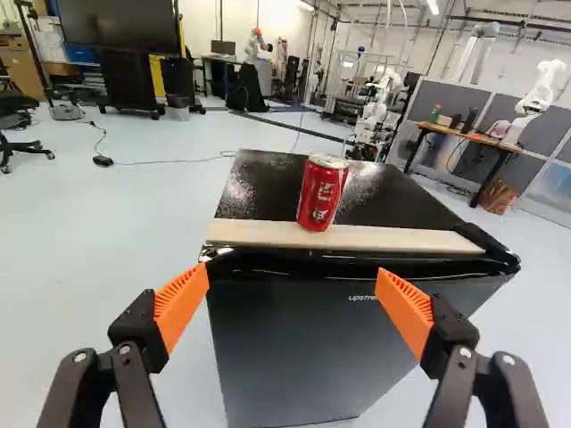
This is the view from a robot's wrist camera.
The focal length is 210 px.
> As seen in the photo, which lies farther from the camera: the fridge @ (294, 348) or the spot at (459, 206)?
the spot at (459, 206)
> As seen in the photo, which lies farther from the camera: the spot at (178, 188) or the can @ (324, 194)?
the spot at (178, 188)
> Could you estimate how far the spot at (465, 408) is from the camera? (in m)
~0.080 m
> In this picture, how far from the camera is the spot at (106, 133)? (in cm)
~278.1 cm
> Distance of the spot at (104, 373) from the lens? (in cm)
~10.2 cm
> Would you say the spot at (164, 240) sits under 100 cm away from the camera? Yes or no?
no
